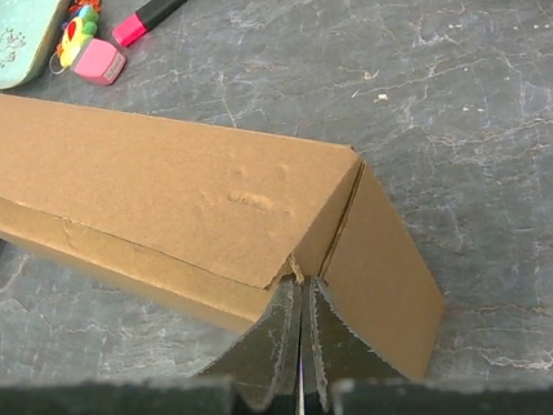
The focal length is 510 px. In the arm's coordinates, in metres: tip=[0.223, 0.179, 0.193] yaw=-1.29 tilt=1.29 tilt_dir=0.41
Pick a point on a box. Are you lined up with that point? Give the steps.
Box: at (190, 215)
Spot straight below the gripper: (378, 329)
Error right in the picture ≈ -0.034 m
Error up in the picture ≈ 0.024 m
Picture right, in the arm's axes = (cos(yaw), sin(yaw)) = (cos(-1.29), sin(-1.29)) = (0.277, -0.961)
Picture up, in the arm's axes = (-sin(yaw), cos(yaw)) = (0.961, 0.277)
Move = error right × picture right + error up × picture up = -0.034 × (0.277, -0.961) + 0.024 × (0.961, 0.277) = (0.014, 0.039) m
Target = tip + move = (0.223, 0.179) + (0.014, 0.039) = (0.237, 0.218) m
Length of the move = √(0.014² + 0.039²) = 0.041 m
Lined up (within 0.02 m)? 0.041 ≥ 0.02, so no
